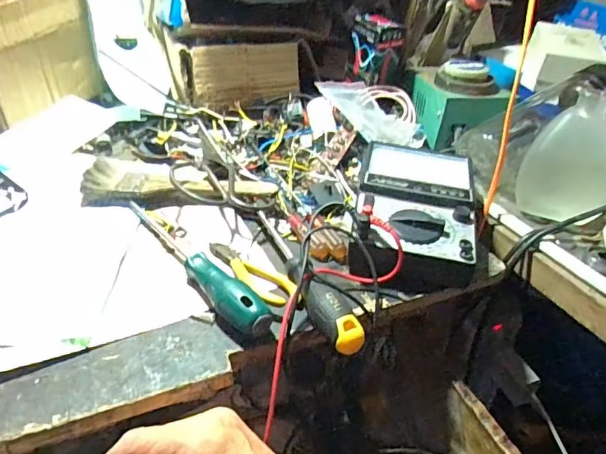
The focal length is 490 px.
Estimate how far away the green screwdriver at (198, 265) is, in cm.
41.6
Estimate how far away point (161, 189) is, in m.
0.477
